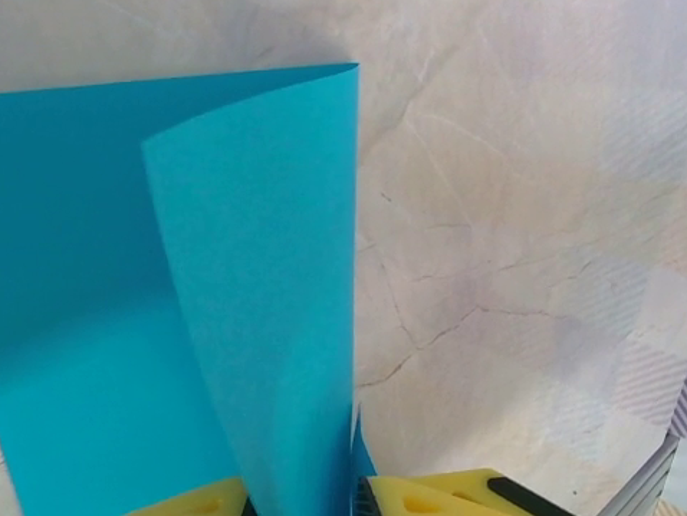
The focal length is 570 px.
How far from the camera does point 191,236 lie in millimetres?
116

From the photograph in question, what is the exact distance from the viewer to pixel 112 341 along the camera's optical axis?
0.364 ft

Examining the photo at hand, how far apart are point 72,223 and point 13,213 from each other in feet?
0.03

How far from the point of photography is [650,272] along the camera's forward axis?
14.24 inches

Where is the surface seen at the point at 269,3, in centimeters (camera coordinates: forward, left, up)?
(11.7, 1.5, 5.2)

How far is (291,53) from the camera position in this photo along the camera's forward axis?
12.4cm

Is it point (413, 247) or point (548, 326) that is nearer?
point (413, 247)

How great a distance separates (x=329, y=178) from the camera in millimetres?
140

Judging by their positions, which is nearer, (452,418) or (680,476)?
(452,418)

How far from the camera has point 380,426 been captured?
0.19 metres

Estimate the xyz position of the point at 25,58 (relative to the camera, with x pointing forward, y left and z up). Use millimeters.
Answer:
(88, 51, 32)

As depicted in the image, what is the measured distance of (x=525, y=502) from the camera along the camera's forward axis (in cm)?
15.2

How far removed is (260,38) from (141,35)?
0.087 ft

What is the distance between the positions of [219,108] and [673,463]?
2.305 feet

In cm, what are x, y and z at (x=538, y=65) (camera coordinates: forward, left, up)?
(19.9, -6.6, 6.5)

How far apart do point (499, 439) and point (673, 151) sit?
0.19 m

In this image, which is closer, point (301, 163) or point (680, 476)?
point (301, 163)

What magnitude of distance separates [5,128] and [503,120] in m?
0.15

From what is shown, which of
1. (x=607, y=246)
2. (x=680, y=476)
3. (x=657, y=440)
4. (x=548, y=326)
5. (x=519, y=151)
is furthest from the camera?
(x=680, y=476)

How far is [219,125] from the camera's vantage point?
0.12 m

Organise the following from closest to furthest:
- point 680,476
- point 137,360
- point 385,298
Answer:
point 137,360, point 385,298, point 680,476

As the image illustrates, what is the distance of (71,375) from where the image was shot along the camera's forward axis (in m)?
0.11

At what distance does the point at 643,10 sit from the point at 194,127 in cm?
21.6
